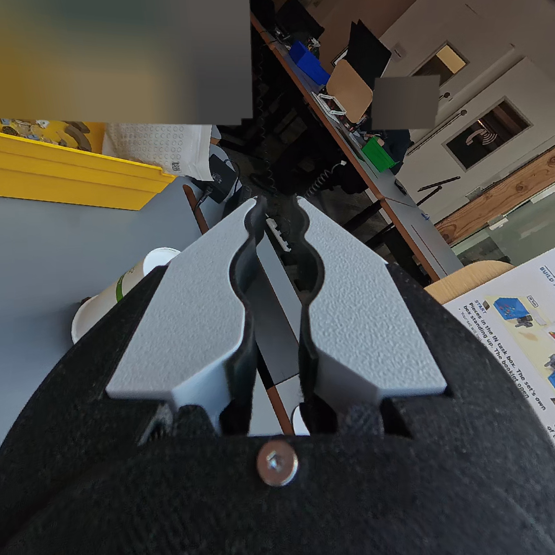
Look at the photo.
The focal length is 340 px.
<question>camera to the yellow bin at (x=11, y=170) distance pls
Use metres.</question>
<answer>0.330 metres</answer>
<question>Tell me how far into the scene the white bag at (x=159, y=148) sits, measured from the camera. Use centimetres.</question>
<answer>41.4 centimetres</answer>
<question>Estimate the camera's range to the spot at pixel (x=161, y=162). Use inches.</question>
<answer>16.4 inches</answer>
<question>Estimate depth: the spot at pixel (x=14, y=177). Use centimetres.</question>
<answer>34.1 centimetres</answer>
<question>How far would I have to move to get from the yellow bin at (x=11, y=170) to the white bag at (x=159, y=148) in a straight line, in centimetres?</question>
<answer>15.4 centimetres</answer>
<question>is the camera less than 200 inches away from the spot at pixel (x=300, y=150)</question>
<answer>yes</answer>
